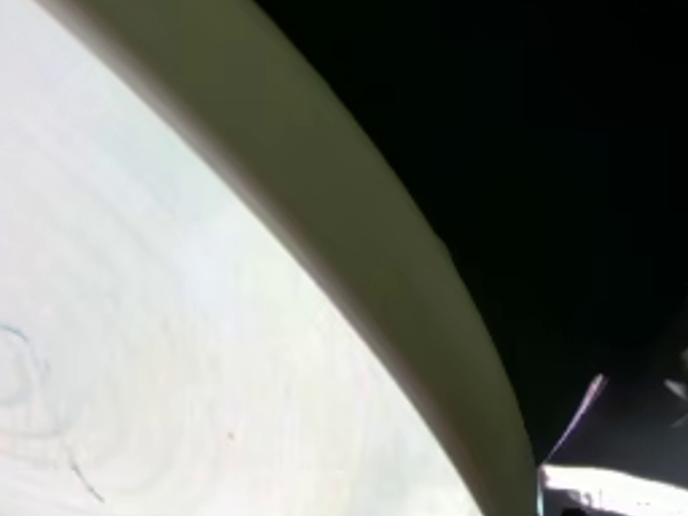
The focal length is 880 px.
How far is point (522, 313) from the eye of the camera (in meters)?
0.104

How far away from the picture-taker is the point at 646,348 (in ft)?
0.328

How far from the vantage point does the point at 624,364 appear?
103mm

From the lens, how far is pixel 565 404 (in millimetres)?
112

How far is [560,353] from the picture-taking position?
10.6cm
